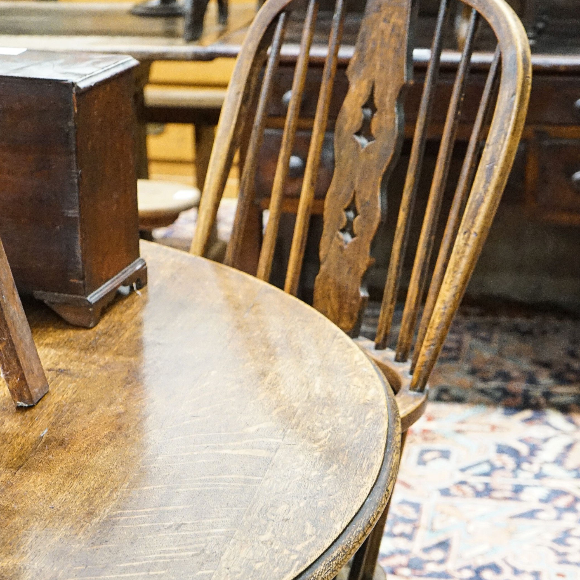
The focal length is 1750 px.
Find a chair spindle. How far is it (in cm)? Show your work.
Position in the image: (434, 198)
Edge pixels: (399, 360), (475, 13)
Apparent size = sqrt((475 - 399)^2 + (360 - 13)^2) = 355 px
True size ≈ 49.4 cm
Distance from the camera = focal length * true size / apparent size = 1750 * 49.4 / 355 = 243.5 cm
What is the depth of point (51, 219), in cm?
216.1
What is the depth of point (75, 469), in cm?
187.5
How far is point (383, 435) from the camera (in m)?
1.938
